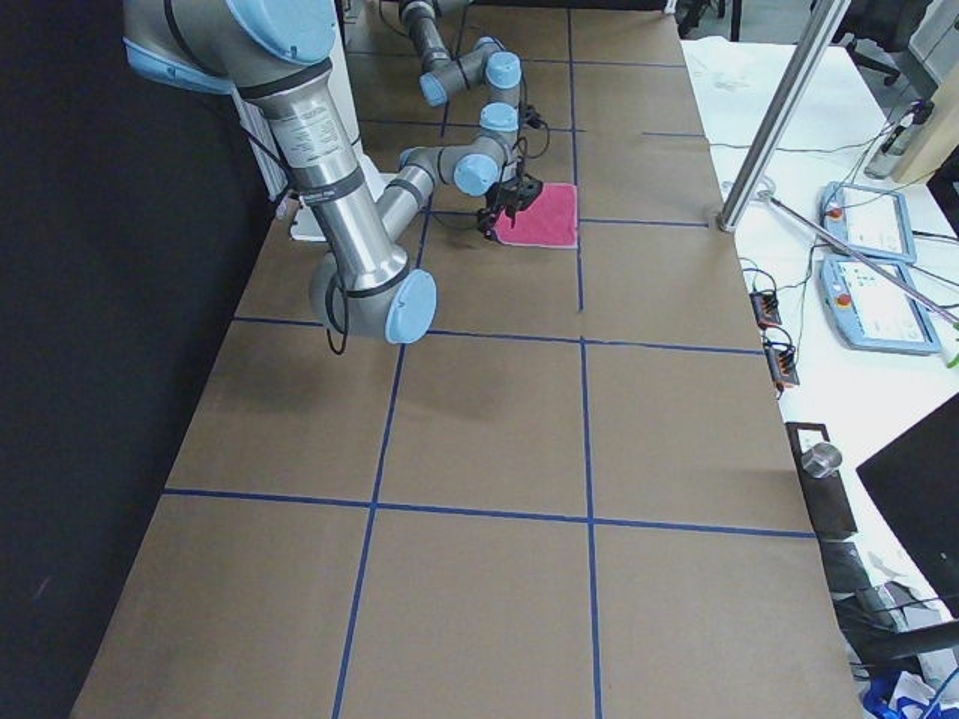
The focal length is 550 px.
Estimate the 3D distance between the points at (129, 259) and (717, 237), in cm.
132.8
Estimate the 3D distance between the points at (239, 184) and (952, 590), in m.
1.695
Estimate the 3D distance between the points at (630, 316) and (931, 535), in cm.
66.1
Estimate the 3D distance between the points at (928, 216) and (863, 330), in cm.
59.4
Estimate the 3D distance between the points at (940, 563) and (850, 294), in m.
0.749
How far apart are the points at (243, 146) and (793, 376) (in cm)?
142.2
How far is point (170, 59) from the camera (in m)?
0.634
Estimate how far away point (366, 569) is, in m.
0.957
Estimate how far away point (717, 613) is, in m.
0.915
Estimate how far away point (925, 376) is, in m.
1.306
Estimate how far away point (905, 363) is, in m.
1.323
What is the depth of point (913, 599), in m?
0.999
